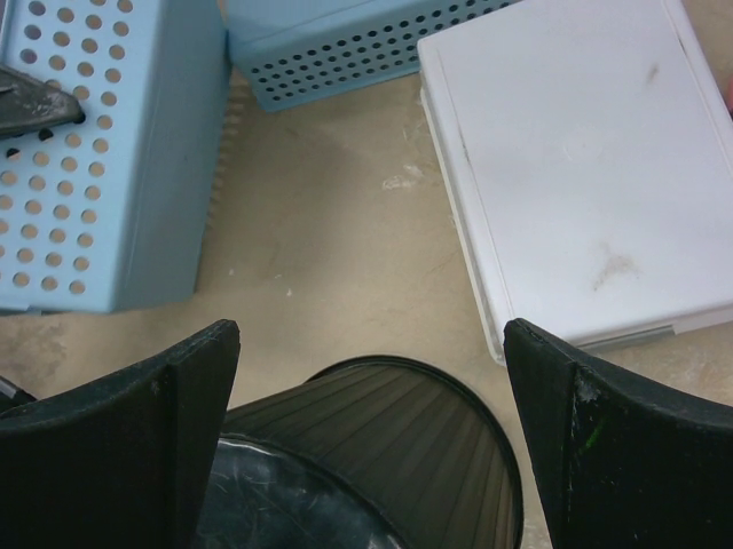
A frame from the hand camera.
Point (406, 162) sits 44.6 cm from the camera.
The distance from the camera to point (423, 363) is 41.3 cm.
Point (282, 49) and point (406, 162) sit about 15.5 cm from each other.
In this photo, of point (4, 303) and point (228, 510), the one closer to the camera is point (228, 510).
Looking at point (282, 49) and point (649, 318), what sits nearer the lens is point (649, 318).
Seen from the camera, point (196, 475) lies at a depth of 11.5 cm.
